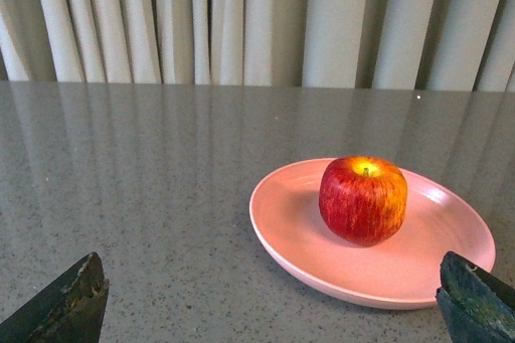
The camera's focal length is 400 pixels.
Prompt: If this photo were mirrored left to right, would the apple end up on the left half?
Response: Yes.

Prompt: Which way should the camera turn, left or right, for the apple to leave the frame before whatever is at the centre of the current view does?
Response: Left.

